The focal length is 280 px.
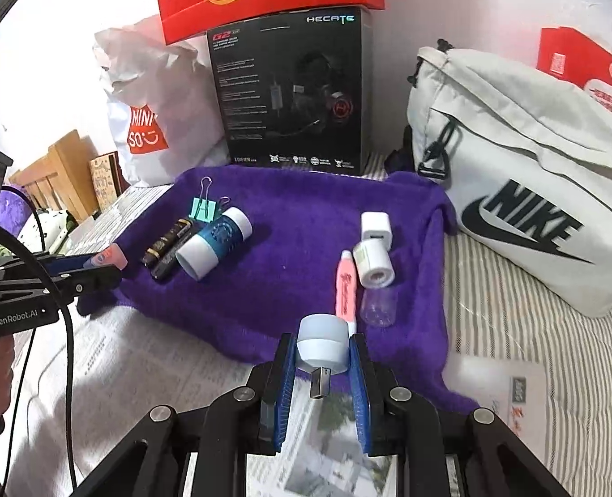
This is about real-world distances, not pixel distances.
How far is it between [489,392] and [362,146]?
0.325m

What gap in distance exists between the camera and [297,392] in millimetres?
171

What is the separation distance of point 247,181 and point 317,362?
28.7cm

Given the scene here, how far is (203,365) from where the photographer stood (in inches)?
7.56

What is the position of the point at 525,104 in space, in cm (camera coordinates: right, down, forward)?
(20.6, -14.7, 17.3)

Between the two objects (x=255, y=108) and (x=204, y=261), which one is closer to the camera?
(x=204, y=261)

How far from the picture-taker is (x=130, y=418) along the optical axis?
6.15 inches

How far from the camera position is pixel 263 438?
61 mm

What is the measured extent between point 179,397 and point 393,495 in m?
0.167

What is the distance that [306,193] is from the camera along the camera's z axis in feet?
1.048

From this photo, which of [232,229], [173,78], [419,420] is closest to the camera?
[419,420]

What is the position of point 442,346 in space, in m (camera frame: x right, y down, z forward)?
(0.084, 0.060, 0.148)

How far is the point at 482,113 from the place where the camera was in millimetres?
199

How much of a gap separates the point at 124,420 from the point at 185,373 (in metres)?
0.073

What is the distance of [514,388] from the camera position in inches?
5.44

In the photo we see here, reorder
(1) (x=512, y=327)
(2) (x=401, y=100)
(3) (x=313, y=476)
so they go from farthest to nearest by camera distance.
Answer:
(2) (x=401, y=100) > (1) (x=512, y=327) > (3) (x=313, y=476)

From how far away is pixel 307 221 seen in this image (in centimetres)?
29.9

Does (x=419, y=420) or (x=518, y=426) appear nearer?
(x=419, y=420)

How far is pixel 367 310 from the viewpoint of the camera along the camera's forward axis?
0.192 meters

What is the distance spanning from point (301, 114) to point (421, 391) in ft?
1.115

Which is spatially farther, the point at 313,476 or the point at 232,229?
the point at 232,229

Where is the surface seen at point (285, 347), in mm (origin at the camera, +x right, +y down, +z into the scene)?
(-8, 39, 103)

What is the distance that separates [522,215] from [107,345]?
41.2 cm
